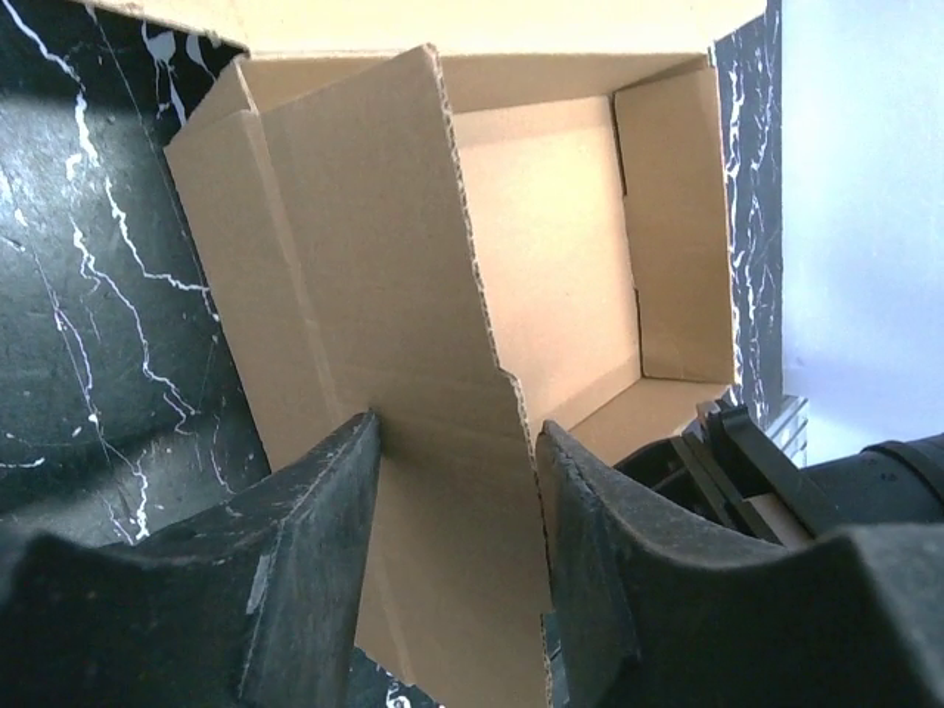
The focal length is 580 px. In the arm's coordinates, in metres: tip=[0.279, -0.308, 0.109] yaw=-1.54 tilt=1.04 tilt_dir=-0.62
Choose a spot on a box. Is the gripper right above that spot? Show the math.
Box: at (463, 242)
Going straight down, the gripper lands at: (282, 388)
Offset right in the picture ≈ -0.021 m (measured in the arm's xy plane; from this camera angle, the point appears right of the landing spot)
Offset up in the picture ≈ 0.045 m
Picture right, in the arm's axes = (cos(yaw), sin(yaw)) = (cos(-1.54), sin(-1.54)) = (0.031, -1.000)
Picture up, in the arm's axes = (-sin(yaw), cos(yaw)) = (1.000, 0.031)
Move = offset right * picture right + offset up * picture up = -0.021 * (0.031, -1.000) + 0.045 * (1.000, 0.031) = (0.044, 0.022) m
New position = tip + move = (0.279, -0.308) + (0.044, 0.022) = (0.323, -0.286) m
Length of the move = sqrt(0.044^2 + 0.022^2) = 0.049 m
Lined up (within 0.02 m)? 0.049 >= 0.02, so no
